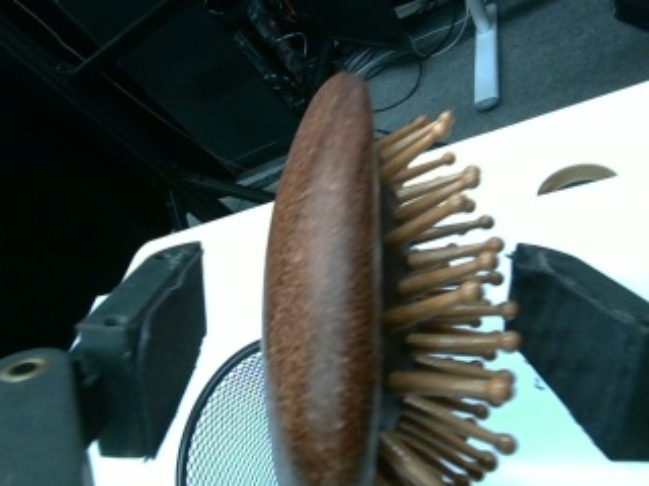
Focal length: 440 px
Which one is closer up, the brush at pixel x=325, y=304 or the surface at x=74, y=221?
The brush at pixel x=325, y=304.
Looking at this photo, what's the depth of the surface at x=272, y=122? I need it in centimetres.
Around 166.6 centimetres.
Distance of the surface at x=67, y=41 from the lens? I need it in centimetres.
Around 128.6 centimetres.
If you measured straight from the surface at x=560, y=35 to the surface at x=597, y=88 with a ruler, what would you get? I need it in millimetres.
Around 276 millimetres.
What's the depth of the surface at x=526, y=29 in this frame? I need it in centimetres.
Around 137.5 centimetres.
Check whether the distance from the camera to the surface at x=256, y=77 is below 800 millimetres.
Nope.
